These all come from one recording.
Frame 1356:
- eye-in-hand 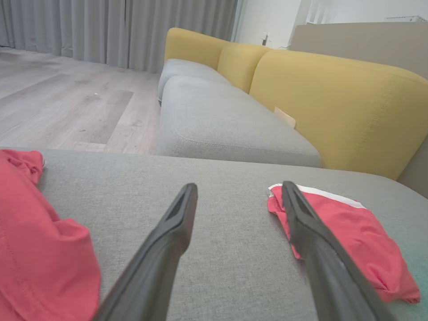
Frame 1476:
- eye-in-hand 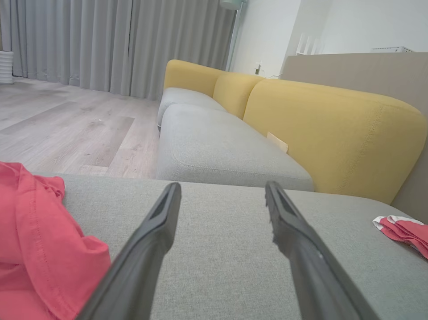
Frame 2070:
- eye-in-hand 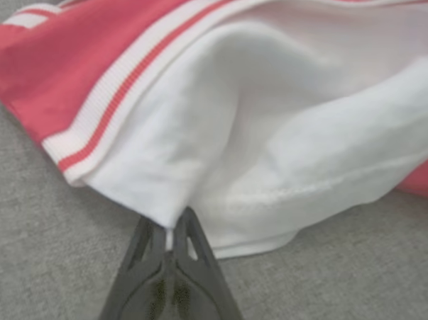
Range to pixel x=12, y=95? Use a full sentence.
The camera is separated from pixel x=12, y=95 by 109 mm.
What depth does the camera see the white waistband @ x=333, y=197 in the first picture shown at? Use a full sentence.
The distance between the lens and the white waistband @ x=333, y=197 in the first picture shown is 319 mm.
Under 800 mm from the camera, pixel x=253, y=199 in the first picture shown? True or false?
True
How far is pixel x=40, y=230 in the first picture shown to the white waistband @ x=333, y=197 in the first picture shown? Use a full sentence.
In the real scene, pixel x=40, y=230 in the first picture shown and the white waistband @ x=333, y=197 in the first picture shown are separated by 351 mm, point to point.
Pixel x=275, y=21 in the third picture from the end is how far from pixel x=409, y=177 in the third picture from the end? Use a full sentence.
The Euclidean distance from pixel x=409, y=177 in the third picture from the end to pixel x=275, y=21 in the third picture from the end measures 1870 mm.
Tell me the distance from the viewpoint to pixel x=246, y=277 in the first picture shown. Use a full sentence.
Along the camera's viewing axis, pixel x=246, y=277 in the first picture shown is 217 mm out.
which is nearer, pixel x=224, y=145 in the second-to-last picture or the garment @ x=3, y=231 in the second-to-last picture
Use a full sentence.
Pixel x=224, y=145 in the second-to-last picture and the garment @ x=3, y=231 in the second-to-last picture differ in depth, and the closer of them is the garment @ x=3, y=231 in the second-to-last picture.
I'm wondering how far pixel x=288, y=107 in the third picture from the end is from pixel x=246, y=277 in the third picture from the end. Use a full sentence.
As the crow flies, pixel x=246, y=277 in the third picture from the end to pixel x=288, y=107 in the third picture from the end is 1029 mm.
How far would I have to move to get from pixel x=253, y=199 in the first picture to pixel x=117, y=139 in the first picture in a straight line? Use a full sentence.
The straight-line distance between pixel x=253, y=199 in the first picture and pixel x=117, y=139 in the first picture is 1140 mm.
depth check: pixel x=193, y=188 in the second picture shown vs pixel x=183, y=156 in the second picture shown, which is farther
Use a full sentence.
Out of pixel x=193, y=188 in the second picture shown and pixel x=183, y=156 in the second picture shown, the one further from the camera is pixel x=183, y=156 in the second picture shown.
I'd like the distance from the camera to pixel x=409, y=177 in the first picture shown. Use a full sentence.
The range from the camera to pixel x=409, y=177 in the first picture shown is 760 mm.
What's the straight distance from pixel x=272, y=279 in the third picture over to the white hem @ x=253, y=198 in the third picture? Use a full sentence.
The white hem @ x=253, y=198 in the third picture lies at a distance from pixel x=272, y=279 in the third picture of about 29 mm.
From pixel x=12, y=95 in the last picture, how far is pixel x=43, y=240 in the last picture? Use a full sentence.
The estimated distance from pixel x=43, y=240 in the last picture to pixel x=12, y=95 in the last picture is 51 mm.
